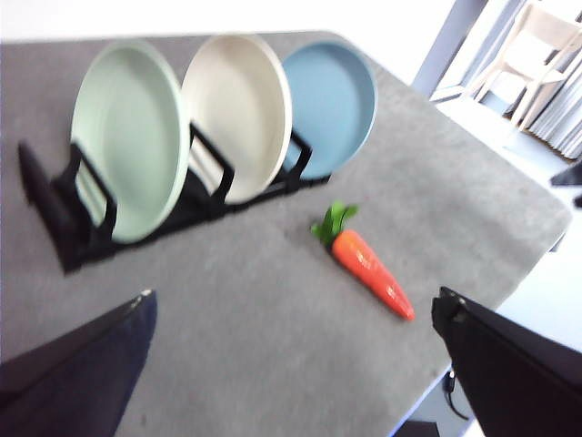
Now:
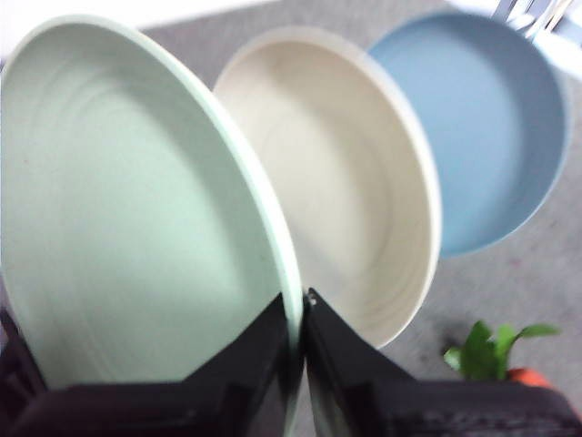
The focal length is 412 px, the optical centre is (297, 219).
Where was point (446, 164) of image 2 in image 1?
[322, 127]
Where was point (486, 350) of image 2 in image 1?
[330, 221]
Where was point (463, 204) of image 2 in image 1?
[329, 149]
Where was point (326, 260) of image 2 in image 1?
[245, 158]
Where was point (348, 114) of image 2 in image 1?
[258, 73]
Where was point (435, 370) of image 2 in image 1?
[302, 236]
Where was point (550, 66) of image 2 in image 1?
[369, 74]
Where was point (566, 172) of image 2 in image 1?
[413, 159]
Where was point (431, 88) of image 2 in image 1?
[317, 84]
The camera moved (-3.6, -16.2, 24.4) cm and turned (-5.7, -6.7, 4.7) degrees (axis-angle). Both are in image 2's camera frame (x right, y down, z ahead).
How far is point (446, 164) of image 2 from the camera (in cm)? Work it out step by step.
Same point in image 1: (322, 127)
Lens distortion: small
With the camera's turn undone = (322, 127) rotated by (5.7, 6.7, -4.7) degrees = (363, 77)
Parallax in y = 77 - 164 = -87 px
Pixels from centre = 77 - 219 = -142 px
Depth = (focal length × move down - pixels from centre × move ahead) / parallax = (412 × (-16.2) - (-142) × 24.4) / (-87) = (-6674.4 - (-3464.8)) / (-87) = -3209.6 / (-87) = 36.9 cm
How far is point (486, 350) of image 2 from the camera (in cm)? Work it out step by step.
Same point in image 1: (330, 221)
Lens distortion: small
With the camera's turn undone = (330, 221) rotated by (5.7, 6.7, -4.7) degrees = (378, 175)
Parallax in y = 175 - 350 = -175 px
Pixels from centre = 175 - 219 = -44 px
Depth = (focal length × move down - pixels from centre × move ahead) / parallax = (412 × (-16.2) - (-44) × 24.4) / (-175) = (-6674.4 - (-1073.6)) / (-175) = -5600.8 / (-175) = 32.0 cm
